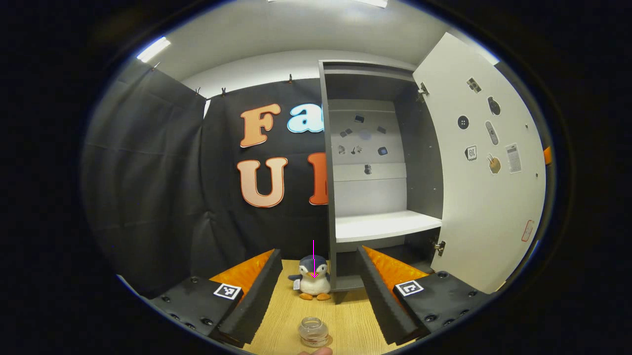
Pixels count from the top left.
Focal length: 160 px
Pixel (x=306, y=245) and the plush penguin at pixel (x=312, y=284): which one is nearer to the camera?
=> I'd say the plush penguin at pixel (x=312, y=284).
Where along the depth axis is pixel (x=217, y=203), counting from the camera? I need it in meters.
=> Maybe 0.861 m.
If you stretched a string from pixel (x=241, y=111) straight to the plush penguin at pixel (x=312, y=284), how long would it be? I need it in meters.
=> About 1.186 m.
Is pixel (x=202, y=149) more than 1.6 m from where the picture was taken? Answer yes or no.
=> No
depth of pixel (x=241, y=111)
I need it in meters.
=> 0.911 m or so.
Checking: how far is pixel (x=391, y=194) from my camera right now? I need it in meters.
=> I'd say 0.647 m.
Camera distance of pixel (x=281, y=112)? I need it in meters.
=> It's about 0.898 m away.
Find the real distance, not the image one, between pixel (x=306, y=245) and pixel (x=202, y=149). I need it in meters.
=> About 0.969 m apart.
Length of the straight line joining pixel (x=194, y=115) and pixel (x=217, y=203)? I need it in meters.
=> I'd say 0.728 m.
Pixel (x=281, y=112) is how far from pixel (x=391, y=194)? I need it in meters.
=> Roughly 0.817 m.
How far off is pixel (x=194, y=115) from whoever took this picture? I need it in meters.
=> Around 0.756 m.
